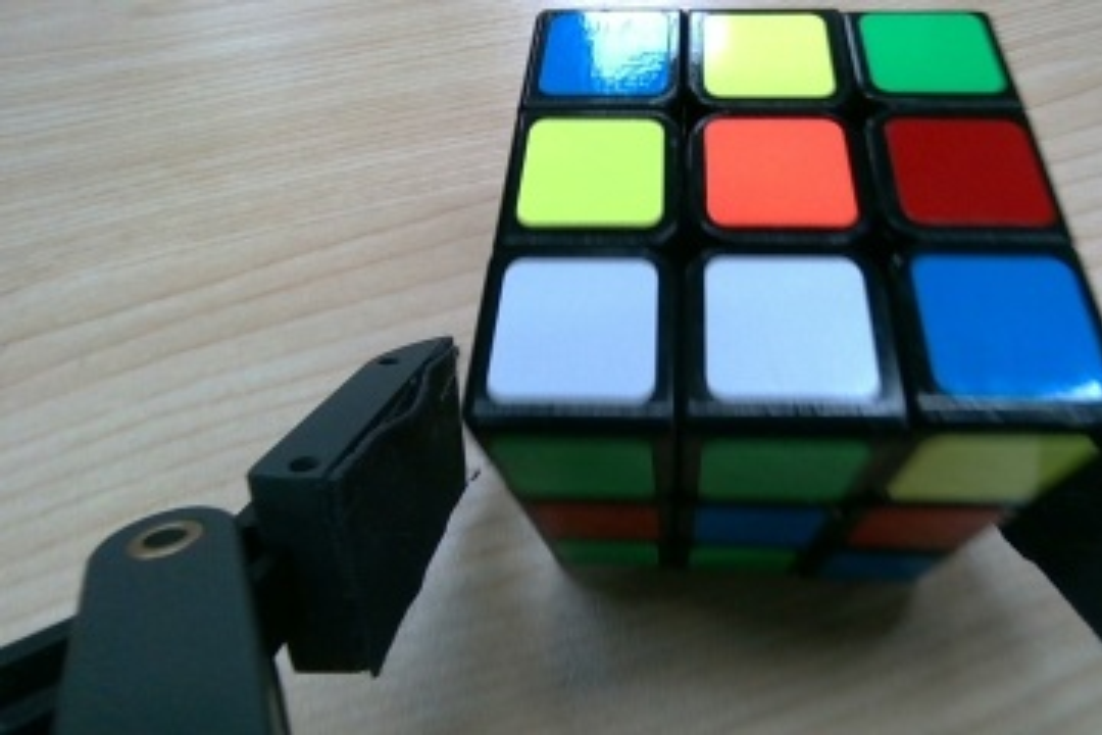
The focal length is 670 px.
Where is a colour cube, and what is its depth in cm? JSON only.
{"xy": [794, 375], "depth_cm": 5.0}
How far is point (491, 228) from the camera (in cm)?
13.9
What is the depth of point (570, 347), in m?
0.05
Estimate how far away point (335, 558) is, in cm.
6.4
